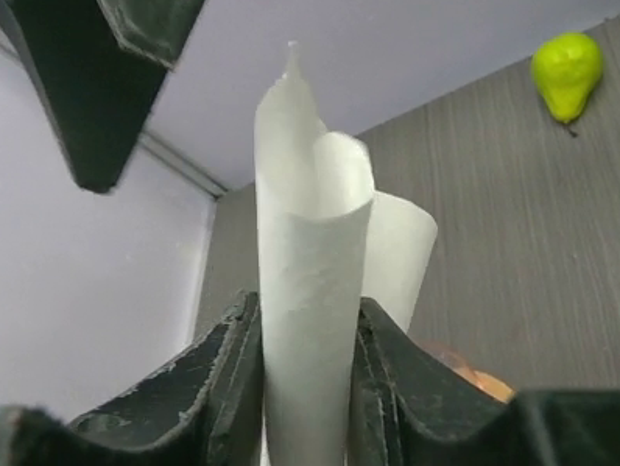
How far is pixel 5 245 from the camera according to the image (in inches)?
30.21

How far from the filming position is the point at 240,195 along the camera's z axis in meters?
1.023

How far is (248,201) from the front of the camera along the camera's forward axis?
0.996m

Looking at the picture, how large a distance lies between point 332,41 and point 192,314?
1.505ft

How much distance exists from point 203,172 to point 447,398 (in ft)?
3.280

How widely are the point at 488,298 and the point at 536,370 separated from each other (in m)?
0.094

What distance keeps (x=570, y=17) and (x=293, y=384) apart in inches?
30.49

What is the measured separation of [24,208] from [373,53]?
19.75 inches

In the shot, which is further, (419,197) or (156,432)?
(419,197)

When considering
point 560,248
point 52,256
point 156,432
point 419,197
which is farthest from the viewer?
point 52,256

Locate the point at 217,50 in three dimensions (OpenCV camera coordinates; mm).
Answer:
(-126, -249, 836)

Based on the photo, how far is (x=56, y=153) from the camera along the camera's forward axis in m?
0.866

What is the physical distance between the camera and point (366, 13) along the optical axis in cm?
76.3

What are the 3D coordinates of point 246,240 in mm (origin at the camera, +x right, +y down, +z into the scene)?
(-97, 12, 949)

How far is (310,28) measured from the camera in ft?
2.594

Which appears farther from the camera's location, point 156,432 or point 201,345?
point 201,345

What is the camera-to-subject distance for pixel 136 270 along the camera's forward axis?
0.912m

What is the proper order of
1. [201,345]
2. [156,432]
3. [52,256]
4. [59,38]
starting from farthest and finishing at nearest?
1. [52,256]
2. [59,38]
3. [201,345]
4. [156,432]

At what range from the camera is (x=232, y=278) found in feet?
3.038

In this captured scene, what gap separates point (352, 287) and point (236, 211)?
3.018 ft

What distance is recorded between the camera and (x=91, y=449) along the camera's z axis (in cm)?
4.1

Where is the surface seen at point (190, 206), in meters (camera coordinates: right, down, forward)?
(-0.203, -0.045, 1.047)

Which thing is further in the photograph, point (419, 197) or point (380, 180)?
point (380, 180)
